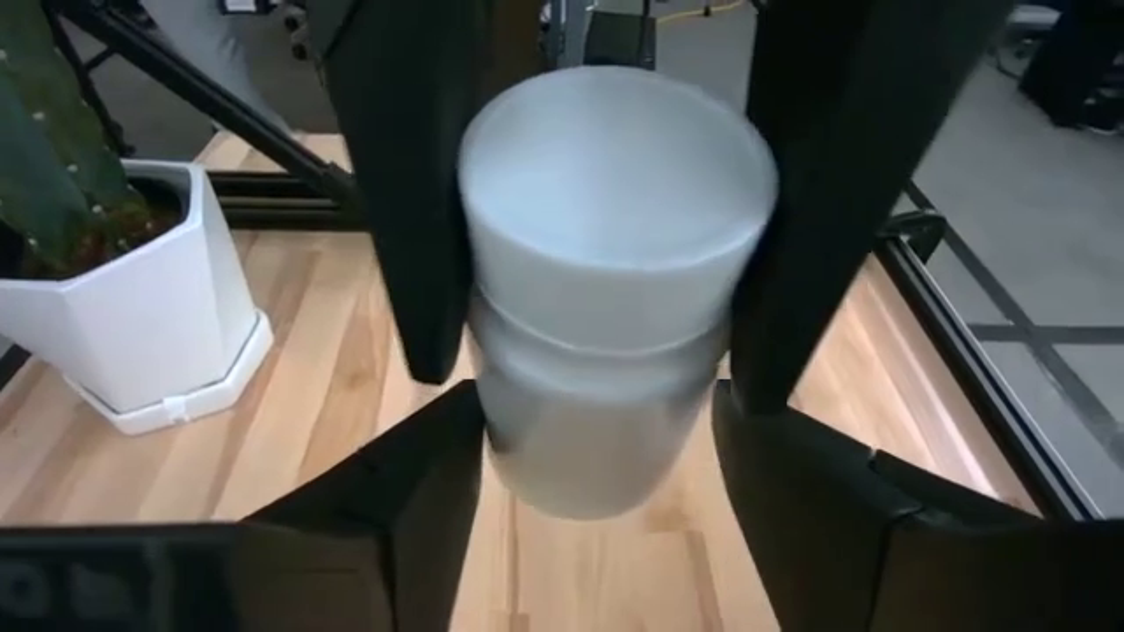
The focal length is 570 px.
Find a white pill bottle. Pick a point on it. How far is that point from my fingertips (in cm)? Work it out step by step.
Where the fingertips would meet: at (614, 408), depth ≈ 10.9 cm
White pill bottle: at (605, 301), depth ≈ 5.8 cm
Ahead = object depth − fingertip depth = 5.8 − 10.9 = -5.1 cm
Right of the fingertips ≈ -0.6 cm
Down from the fingertips ≈ -2.0 cm
Straight-line distance = √(ahead² + right² + down²) = √((-5.1)² + (-0.6)² + (-2.0)²) = 5.5 cm
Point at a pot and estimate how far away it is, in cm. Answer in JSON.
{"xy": [143, 301], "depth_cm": 32.7}
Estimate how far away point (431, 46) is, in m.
0.05
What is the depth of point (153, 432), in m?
0.39
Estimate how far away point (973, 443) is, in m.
0.41
